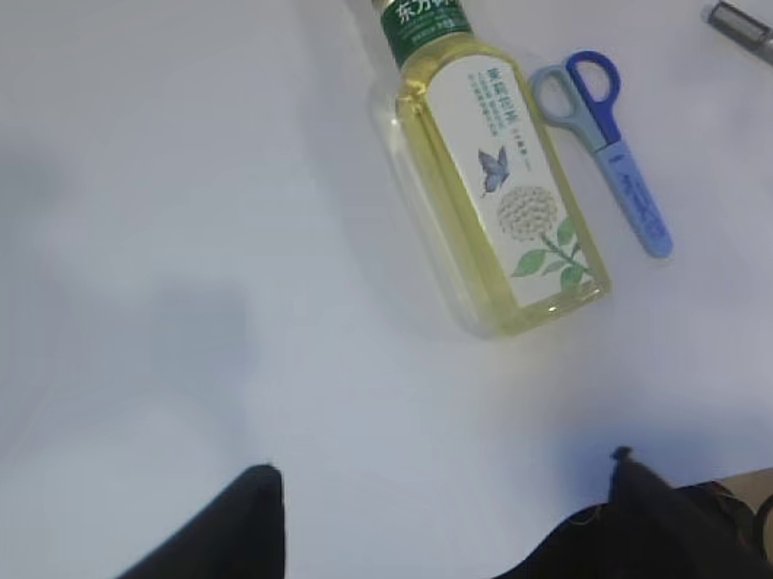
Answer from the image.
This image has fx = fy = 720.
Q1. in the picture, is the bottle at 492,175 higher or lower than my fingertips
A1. Higher

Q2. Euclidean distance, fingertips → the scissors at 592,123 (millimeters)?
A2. Around 324 mm

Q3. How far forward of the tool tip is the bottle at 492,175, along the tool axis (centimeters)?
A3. Around 23.2 cm

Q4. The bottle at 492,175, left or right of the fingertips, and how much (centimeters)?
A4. 2.4 cm right

